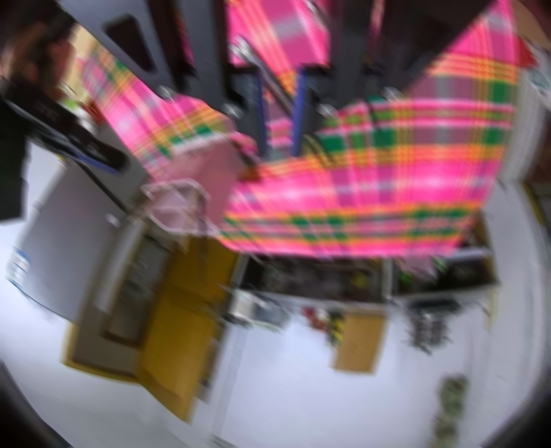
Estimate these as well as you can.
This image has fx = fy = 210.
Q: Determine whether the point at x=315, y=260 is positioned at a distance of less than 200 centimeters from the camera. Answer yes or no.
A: Yes.
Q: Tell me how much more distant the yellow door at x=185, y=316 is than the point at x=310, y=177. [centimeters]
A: 112.6 centimeters.
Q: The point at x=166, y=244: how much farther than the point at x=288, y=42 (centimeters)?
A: 315.4 centimeters.
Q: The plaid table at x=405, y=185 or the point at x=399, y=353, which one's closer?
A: The plaid table at x=405, y=185.
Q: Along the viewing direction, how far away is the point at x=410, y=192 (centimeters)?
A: 33.1 centimeters.
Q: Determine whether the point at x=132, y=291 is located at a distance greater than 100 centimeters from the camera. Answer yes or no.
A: Yes.
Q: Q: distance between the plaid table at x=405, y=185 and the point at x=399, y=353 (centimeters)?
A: 145.6 centimeters.
